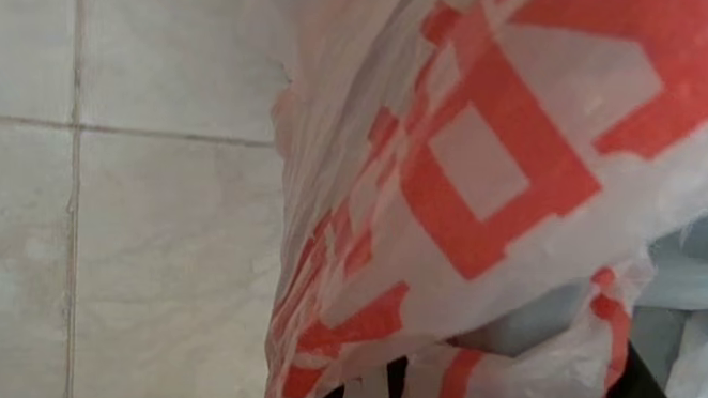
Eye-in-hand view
In this image, the depth of the spot at pixel (193, 280) is roughly 15 inches.
The distance from the camera to the spot at pixel (105, 64) is 13 inches.
In this image, the depth of the spot at pixel (141, 242) is roughly 14 inches.
As the crow flies, the spot at pixel (247, 322) to the spot at pixel (141, 242) is 3 inches.
Taking depth into account, the spot at pixel (67, 192) and the spot at pixel (262, 255) are 4 inches apart.
The additional distance from the camera to the spot at pixel (247, 322), beyond the spot at pixel (203, 77), is 3 inches.
